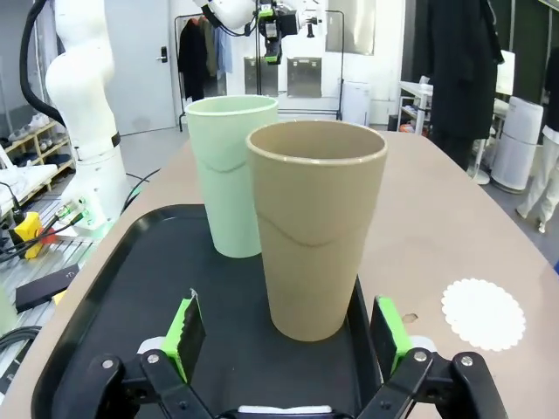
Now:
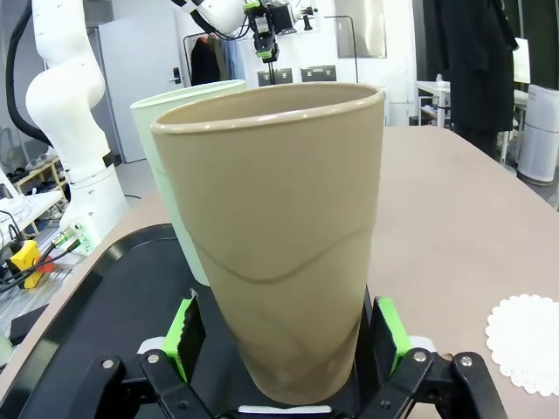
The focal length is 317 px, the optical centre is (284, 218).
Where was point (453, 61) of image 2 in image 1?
[439, 69]
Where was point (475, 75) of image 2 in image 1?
[458, 84]
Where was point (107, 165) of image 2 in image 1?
[115, 145]
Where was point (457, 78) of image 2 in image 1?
[440, 85]
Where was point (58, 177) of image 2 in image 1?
[39, 149]
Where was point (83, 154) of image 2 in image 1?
[93, 133]
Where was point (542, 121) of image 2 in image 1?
[519, 133]
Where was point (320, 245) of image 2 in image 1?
[348, 229]
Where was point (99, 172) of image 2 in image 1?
[106, 151]
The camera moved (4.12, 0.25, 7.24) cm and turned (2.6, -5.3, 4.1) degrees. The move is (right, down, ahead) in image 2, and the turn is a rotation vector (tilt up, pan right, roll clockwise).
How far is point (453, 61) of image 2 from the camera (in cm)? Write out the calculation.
In image 1: (439, 69)
Lens distortion: too large to triangulate
Depth by eye ~ 161.7 cm
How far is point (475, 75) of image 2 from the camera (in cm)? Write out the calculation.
In image 1: (458, 84)
Lens distortion: too large to triangulate
Depth by eye ~ 146.9 cm
